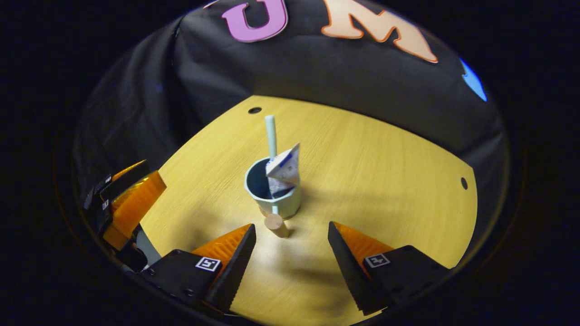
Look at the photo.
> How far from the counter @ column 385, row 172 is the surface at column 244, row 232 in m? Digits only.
0.363
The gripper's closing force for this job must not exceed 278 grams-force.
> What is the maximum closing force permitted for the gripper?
The maximum permitted closing force is 278 grams-force.
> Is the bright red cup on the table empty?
The cup is not red but pale blue-green, and it is not empty, as it holds several items.
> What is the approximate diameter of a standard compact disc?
About 12 centimetres.
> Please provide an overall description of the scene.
A cup holding a long-handled item and a patterned packet stands on a light wood-toned table, with a small brown cylindrical object in front of it. Black and orange gripper fingers appear in the foreground, and dark fabric with colourful decorations hangs behind the table.
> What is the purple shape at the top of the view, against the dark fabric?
It is a decorative letter U.
